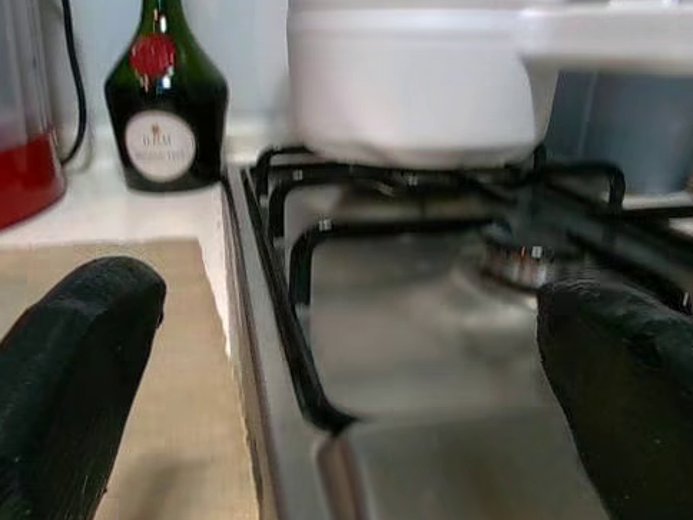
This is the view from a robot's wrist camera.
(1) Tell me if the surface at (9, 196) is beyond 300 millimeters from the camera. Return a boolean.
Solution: True
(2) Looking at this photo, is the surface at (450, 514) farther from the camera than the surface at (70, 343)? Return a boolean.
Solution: True
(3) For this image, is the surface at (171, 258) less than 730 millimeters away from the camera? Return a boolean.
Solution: True
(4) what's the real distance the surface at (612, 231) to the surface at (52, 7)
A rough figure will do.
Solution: Around 476 millimeters.
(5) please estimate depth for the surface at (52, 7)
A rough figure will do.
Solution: Around 477 millimeters.
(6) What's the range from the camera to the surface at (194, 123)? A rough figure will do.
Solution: Around 459 millimeters.
